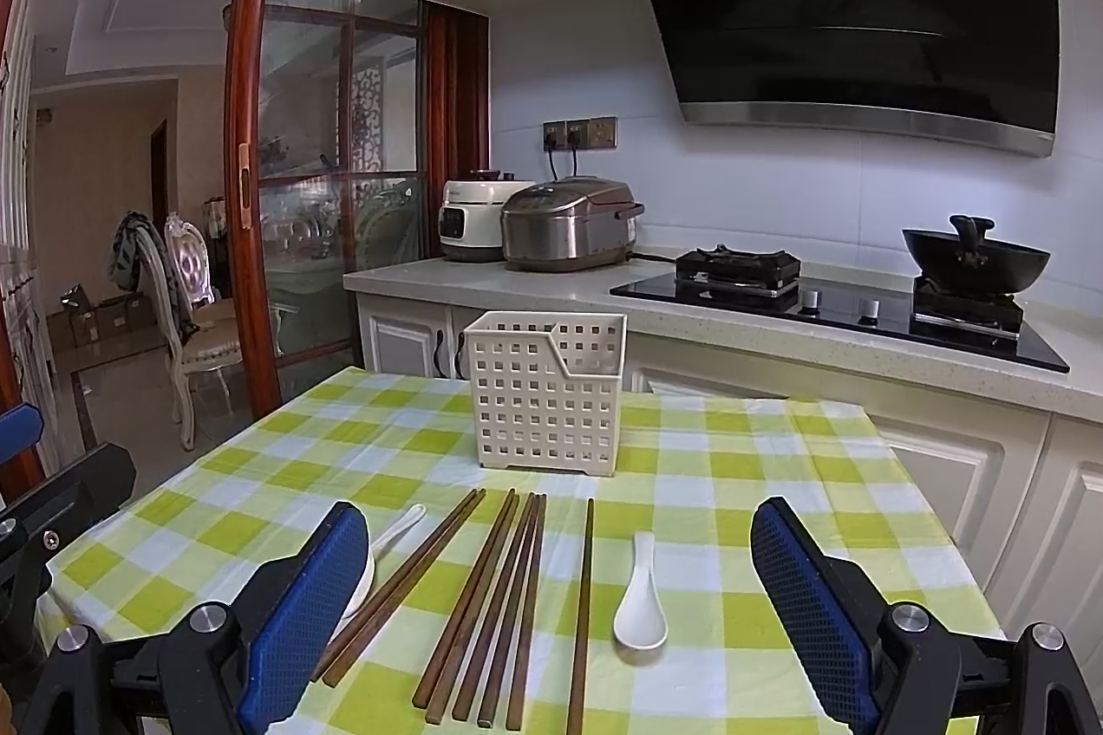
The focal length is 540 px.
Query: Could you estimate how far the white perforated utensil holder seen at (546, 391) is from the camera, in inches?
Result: 19.8 in
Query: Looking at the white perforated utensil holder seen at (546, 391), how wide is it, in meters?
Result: 0.144 m
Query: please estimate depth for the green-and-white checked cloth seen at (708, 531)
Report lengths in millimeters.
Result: 432 mm
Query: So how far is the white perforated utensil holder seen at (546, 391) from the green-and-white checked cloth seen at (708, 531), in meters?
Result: 0.197 m
